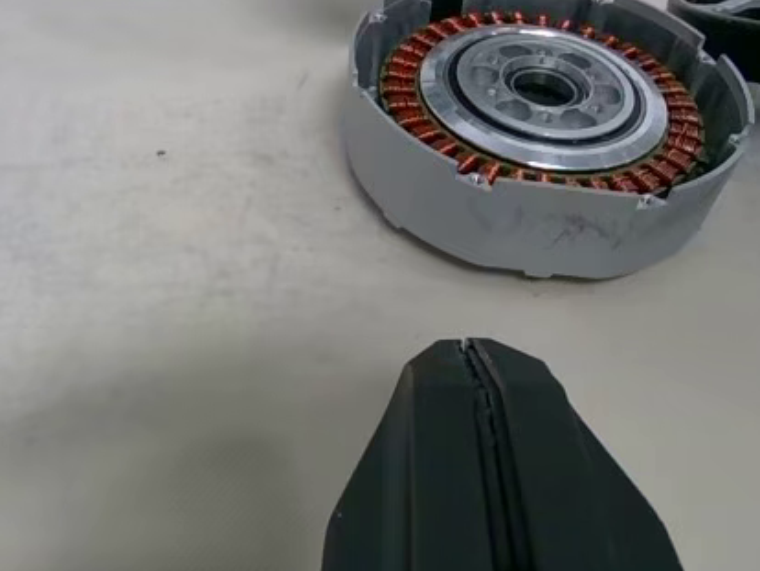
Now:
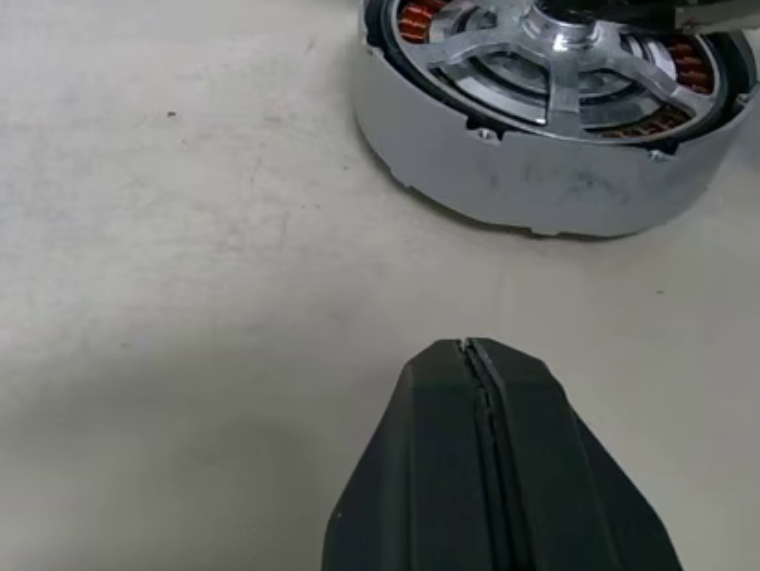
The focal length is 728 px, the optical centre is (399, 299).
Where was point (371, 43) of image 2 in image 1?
[362, 85]
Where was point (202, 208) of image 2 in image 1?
[192, 250]
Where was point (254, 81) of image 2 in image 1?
[245, 119]
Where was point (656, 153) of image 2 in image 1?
[648, 197]
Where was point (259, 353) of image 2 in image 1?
[249, 402]
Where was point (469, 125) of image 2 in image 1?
[459, 170]
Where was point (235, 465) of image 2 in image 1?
[225, 520]
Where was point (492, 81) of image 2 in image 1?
[484, 123]
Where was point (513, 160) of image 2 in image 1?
[504, 205]
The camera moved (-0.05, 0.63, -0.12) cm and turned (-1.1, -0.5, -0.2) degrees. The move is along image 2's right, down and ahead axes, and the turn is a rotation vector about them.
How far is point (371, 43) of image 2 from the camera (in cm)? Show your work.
Same point in image 1: (362, 85)
Lens distortion: small
With the camera's turn undone = (362, 85) rotated by (1.1, 0.5, 0.2) degrees = (369, 70)
Disparity in y = 70 - 43 = 27 px
Pixels from centre = 70 - 299 = -229 px
Depth = (focal length · move down - pixels from centre · move ahead) / disparity = (728 · 0.63 - (-229) · (-0.12)) / 27 = (458.64 - 27.48) / 27 = 431.16 / 27 = 16.0 cm
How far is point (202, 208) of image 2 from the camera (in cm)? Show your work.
Same point in image 1: (192, 250)
Lens distortion: small
With the camera's turn undone = (192, 250) rotated by (1.1, 0.5, 0.2) degrees = (199, 235)
Disparity in y = 235 - 208 = 27 px
Pixels from centre = 235 - 299 = -64 px
Depth = (focal length · move down - pixels from centre · move ahead) / disparity = (728 · 0.63 - (-64) · (-0.12)) / 27 = (458.64 - 7.68) / 27 = 450.96 / 27 = 16.7 cm
